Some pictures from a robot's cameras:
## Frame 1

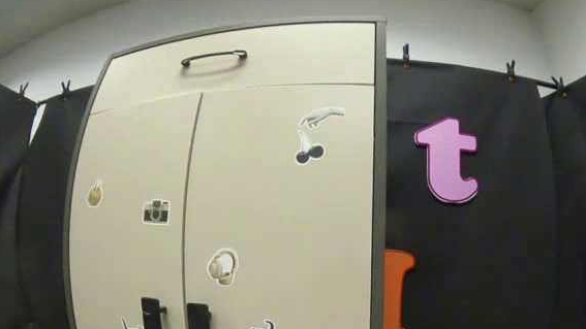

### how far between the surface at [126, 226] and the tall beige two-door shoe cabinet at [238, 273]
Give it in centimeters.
20.1

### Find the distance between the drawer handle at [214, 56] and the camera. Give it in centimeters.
54.1

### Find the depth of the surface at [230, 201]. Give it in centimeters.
43.9

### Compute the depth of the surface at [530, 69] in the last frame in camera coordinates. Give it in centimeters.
108.9

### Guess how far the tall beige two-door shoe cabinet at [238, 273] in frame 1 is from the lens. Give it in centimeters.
40.5

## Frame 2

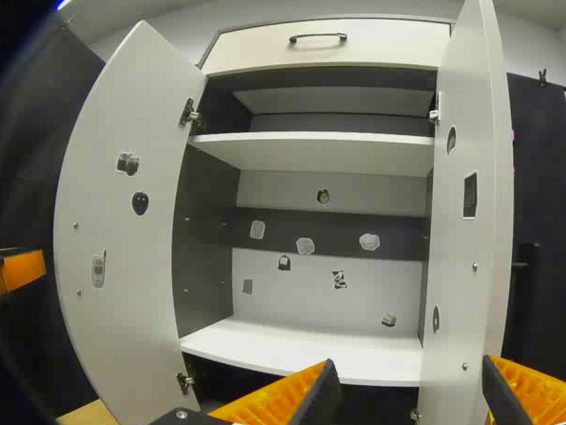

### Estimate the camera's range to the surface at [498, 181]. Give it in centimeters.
17.9

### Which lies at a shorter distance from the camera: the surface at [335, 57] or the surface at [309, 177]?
surface at [335, 57]

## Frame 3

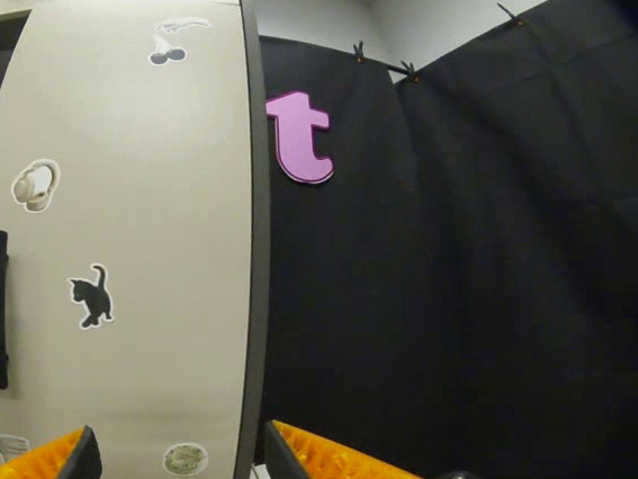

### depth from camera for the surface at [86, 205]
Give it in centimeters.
24.9

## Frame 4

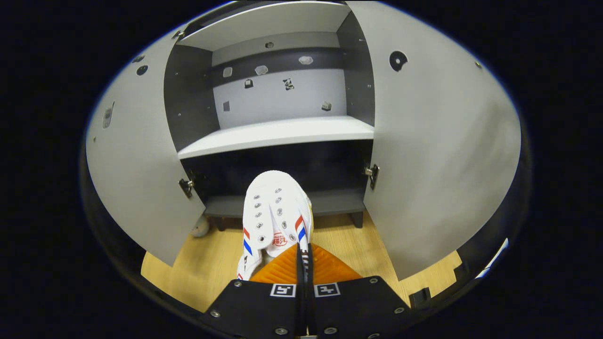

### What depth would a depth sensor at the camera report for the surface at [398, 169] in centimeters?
22.0

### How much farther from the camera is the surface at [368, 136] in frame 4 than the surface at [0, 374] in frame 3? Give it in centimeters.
12.6

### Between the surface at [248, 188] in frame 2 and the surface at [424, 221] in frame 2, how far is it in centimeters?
52.1

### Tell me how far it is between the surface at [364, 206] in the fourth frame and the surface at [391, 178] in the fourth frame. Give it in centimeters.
14.4

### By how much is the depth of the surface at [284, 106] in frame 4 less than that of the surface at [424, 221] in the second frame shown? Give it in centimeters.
19.0

